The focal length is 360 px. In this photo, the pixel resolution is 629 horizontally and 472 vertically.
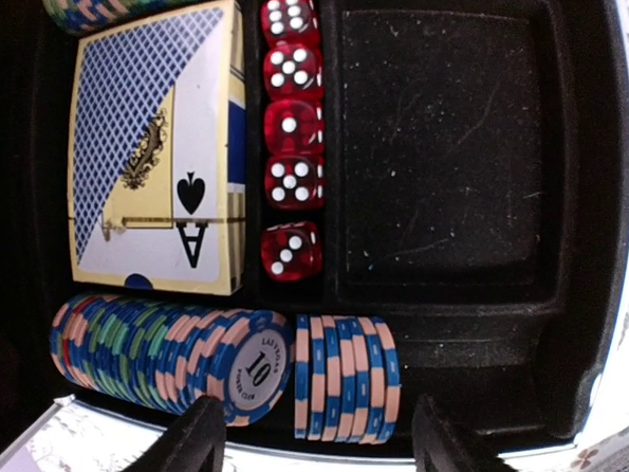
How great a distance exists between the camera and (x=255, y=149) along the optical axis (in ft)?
0.341

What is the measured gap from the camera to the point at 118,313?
0.351 ft

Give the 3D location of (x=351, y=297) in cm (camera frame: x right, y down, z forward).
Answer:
(1.1, 1.9, 10.8)

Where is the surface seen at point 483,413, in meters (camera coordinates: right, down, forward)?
(0.057, 0.060, 0.103)

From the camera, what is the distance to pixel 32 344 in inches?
4.23

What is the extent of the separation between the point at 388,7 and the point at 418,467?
0.144 meters

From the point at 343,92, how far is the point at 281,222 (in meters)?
0.045

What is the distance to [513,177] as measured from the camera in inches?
4.07

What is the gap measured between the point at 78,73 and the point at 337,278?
0.116m

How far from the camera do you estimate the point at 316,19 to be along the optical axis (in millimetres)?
96

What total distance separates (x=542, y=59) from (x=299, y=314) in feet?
0.375

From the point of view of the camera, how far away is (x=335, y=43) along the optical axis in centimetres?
9.6

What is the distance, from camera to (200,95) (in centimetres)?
9.5

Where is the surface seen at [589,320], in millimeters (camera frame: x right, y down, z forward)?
(78, 24, 80)

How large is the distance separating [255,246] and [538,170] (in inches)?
3.73

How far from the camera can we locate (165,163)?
3.89 inches

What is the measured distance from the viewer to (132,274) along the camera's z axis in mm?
105

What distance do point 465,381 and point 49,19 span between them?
0.202m

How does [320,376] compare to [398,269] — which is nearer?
[320,376]
